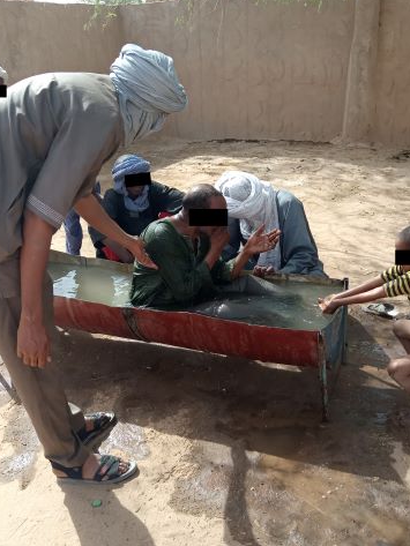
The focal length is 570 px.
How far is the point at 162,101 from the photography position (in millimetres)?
1858

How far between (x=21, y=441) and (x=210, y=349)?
1.08 metres

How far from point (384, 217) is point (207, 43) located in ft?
17.4

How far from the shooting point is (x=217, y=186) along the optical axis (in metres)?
3.76

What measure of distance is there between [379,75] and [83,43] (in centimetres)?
490

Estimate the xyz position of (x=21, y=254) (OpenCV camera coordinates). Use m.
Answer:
(-0.58, -0.06, 1.81)

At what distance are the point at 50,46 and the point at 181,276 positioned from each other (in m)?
7.56

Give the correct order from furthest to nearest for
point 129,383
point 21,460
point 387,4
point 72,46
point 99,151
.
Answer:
1. point 72,46
2. point 387,4
3. point 129,383
4. point 21,460
5. point 99,151

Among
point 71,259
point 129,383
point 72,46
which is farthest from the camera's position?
point 72,46

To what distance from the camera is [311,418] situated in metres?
2.90

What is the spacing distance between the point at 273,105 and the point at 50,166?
843 cm

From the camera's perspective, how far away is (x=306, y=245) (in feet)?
12.4

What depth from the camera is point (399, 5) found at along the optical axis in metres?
8.02

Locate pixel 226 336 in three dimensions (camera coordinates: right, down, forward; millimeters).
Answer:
(110, 320, 2838)

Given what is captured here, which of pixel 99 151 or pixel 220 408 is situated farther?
pixel 220 408

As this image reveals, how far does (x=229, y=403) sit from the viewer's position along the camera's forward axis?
310 centimetres

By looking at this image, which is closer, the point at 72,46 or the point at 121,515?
the point at 121,515

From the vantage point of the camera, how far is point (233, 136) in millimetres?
10102

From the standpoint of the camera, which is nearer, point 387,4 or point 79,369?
point 79,369

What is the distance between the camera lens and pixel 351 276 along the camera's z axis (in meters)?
4.58

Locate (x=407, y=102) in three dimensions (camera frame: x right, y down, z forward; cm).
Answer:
(292, -246, 833)

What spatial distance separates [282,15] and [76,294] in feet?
23.0

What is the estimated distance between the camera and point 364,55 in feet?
27.5
